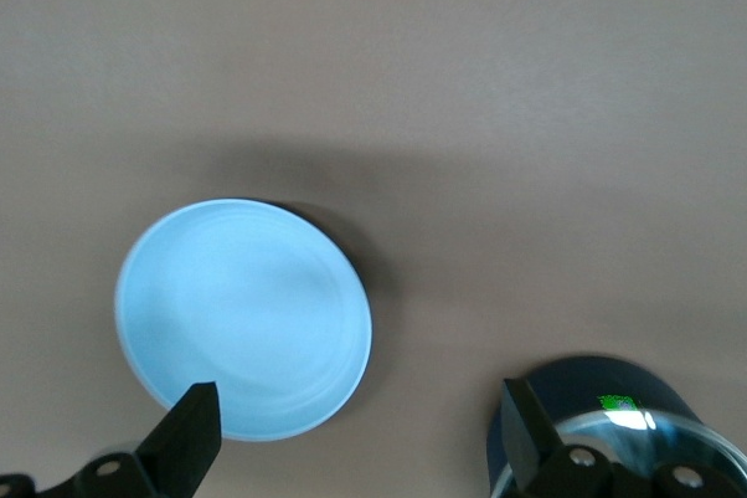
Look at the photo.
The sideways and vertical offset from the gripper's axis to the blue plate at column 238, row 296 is 108 millimetres left and 29 millimetres down.
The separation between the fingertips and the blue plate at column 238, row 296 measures 240 millimetres.
